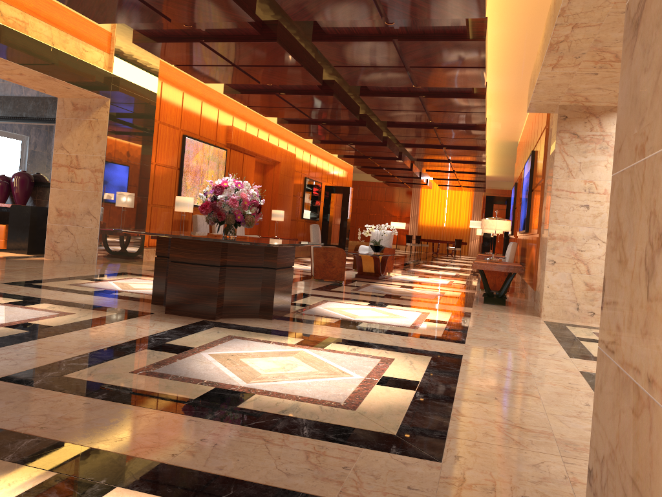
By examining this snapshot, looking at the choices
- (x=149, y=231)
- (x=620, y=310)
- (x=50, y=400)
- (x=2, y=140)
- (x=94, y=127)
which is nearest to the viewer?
(x=620, y=310)

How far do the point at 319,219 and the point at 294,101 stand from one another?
35.6ft

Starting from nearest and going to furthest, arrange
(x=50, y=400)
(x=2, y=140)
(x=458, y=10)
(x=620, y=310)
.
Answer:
(x=620, y=310), (x=50, y=400), (x=458, y=10), (x=2, y=140)

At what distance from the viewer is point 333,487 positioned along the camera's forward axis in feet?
6.76

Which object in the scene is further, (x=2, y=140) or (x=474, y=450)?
(x=2, y=140)

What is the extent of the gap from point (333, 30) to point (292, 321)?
3.75 meters

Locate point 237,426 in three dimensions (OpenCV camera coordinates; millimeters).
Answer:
(-422, 908, 2586)

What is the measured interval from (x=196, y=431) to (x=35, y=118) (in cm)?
1040

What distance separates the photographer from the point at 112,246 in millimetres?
9795

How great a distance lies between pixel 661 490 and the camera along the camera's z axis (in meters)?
1.23

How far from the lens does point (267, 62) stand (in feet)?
27.8

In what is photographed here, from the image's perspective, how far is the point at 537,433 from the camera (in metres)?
2.84

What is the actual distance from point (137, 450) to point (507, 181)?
3064 cm

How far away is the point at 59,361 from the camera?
135 inches

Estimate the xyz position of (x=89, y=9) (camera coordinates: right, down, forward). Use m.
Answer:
(-2.88, -2.58, 6.83)

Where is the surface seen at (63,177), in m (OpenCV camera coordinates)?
(-4.52, -0.81, 9.65)

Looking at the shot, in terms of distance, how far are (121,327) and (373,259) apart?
6.87 metres

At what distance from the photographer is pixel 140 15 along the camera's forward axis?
689 centimetres

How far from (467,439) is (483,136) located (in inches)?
439

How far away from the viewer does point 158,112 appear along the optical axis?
10919mm

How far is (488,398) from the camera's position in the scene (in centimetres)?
339

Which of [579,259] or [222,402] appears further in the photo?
[579,259]

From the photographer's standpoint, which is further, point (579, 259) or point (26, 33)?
point (26, 33)
